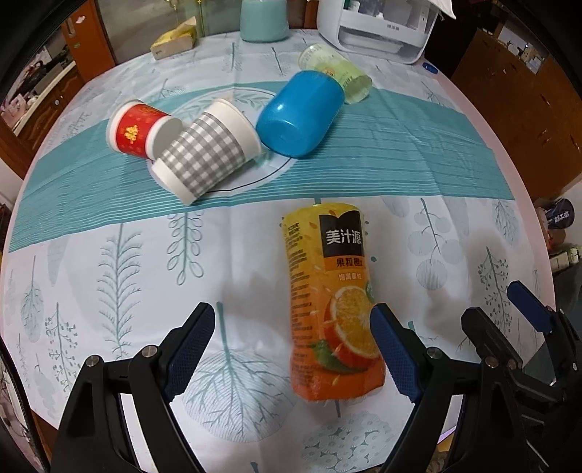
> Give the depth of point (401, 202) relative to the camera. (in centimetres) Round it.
22
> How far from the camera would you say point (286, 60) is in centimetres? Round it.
31
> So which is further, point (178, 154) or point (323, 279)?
point (178, 154)
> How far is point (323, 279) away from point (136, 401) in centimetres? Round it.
11
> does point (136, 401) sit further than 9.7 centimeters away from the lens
no
